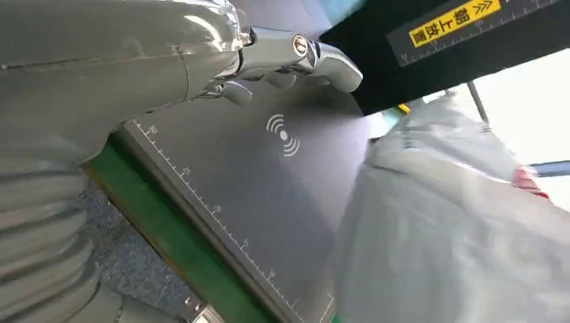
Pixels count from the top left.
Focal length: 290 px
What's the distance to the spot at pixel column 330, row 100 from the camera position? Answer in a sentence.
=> From the lens, the spot at pixel column 330, row 100 is about 15.9 inches away.
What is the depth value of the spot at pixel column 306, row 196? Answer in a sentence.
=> Seen from the camera, the spot at pixel column 306, row 196 lies at a depth of 13.6 inches.
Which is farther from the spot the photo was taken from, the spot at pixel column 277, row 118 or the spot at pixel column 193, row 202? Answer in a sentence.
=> Of the spot at pixel column 277, row 118 and the spot at pixel column 193, row 202, the more remote from the camera is the spot at pixel column 277, row 118.
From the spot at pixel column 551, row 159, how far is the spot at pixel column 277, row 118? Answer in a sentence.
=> The 3D distance between the spot at pixel column 551, row 159 and the spot at pixel column 277, row 118 comes to 117.3 inches.
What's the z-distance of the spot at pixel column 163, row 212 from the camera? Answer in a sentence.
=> From the lens, the spot at pixel column 163, row 212 is about 10.5 inches away.
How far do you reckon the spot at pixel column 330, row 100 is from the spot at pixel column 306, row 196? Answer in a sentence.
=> Measured point to point, the spot at pixel column 330, row 100 and the spot at pixel column 306, row 196 are 5.7 inches apart.
